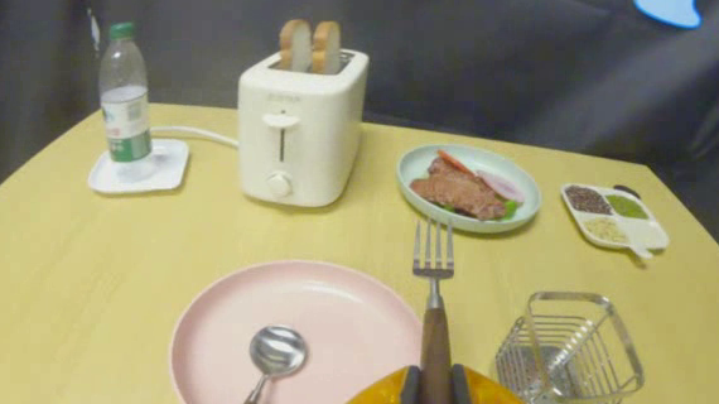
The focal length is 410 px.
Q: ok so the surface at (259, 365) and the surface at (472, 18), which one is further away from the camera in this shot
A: the surface at (472, 18)
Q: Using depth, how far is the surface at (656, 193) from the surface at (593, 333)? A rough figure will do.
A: approximately 21 inches
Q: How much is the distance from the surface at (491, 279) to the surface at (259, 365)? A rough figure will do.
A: approximately 10 inches
